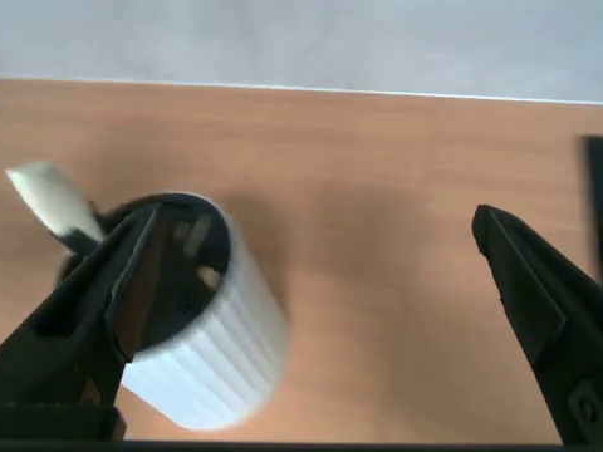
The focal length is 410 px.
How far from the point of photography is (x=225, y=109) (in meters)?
0.697

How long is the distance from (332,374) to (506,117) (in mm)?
428

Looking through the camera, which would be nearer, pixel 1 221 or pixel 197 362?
pixel 197 362

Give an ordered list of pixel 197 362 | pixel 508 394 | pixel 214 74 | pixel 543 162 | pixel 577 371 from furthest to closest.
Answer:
pixel 214 74 → pixel 543 162 → pixel 508 394 → pixel 197 362 → pixel 577 371

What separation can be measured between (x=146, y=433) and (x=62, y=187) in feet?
0.958

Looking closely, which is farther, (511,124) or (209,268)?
(511,124)

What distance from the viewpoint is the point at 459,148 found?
0.561 meters

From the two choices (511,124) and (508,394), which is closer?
(508,394)

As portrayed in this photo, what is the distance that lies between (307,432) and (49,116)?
29.33 inches

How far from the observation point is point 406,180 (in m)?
0.545

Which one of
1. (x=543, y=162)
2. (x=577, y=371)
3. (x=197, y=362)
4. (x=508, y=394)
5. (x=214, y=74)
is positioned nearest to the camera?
(x=577, y=371)

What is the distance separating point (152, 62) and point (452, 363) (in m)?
0.685

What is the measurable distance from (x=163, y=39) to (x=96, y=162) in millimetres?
238

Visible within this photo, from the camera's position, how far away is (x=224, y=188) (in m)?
0.595

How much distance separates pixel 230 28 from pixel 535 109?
18.42 inches

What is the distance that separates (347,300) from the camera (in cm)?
46.8

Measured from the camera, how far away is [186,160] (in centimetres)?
64.3

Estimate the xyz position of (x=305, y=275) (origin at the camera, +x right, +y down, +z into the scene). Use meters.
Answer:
(0.005, 0.059, 0.495)

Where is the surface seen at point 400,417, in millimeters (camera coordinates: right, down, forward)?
(94, 183, 396)

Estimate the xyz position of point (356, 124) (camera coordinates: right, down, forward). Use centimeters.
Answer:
(8.1, -15.3, 62.0)

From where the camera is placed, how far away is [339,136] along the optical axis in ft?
2.016

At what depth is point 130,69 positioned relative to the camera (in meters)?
0.763

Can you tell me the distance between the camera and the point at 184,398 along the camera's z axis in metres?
0.322
